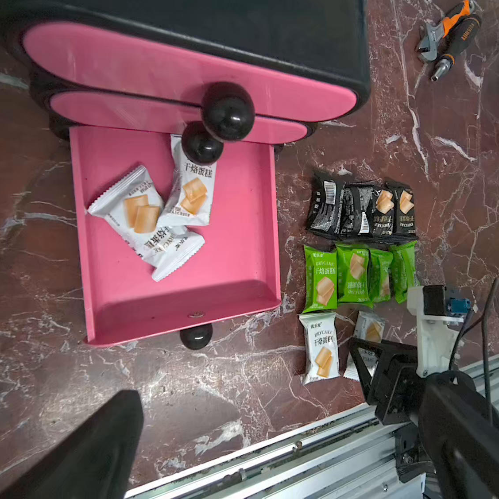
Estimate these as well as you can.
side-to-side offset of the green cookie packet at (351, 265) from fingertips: Right by 9.3 cm.
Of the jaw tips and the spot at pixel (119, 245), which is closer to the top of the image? The spot at pixel (119, 245).
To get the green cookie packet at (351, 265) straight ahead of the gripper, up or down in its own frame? Down.
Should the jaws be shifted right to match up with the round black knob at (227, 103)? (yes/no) No.
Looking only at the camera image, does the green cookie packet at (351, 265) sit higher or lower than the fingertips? Higher.
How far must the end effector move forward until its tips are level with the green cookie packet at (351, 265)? Approximately 26.7 cm.
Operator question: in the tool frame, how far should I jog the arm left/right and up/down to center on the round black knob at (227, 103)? Left by 2.9 cm, then up by 7.4 cm.
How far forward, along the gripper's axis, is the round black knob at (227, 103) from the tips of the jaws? Approximately 11.0 cm.
